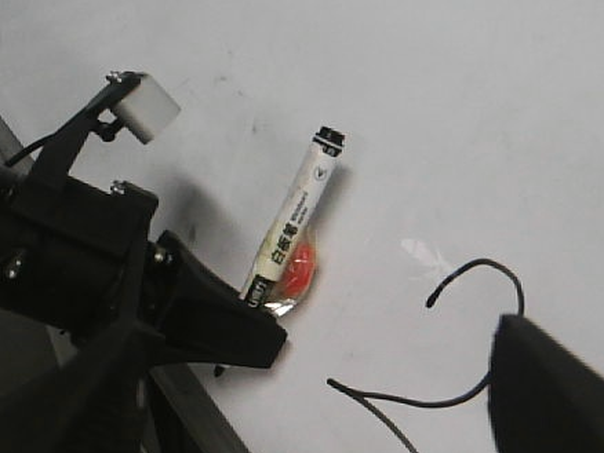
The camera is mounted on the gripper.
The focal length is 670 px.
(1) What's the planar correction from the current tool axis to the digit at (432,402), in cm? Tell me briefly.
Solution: Move the gripper 5 cm right and 12 cm down.
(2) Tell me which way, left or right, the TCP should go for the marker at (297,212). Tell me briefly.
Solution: Confirmed: left.
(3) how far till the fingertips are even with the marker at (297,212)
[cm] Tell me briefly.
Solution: Around 21 cm forward.
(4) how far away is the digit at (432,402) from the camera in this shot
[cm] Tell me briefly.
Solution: Roughly 29 cm from the viewpoint.
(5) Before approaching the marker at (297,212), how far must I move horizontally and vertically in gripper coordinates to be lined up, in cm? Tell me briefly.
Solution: Go 1 cm left and 6 cm down.
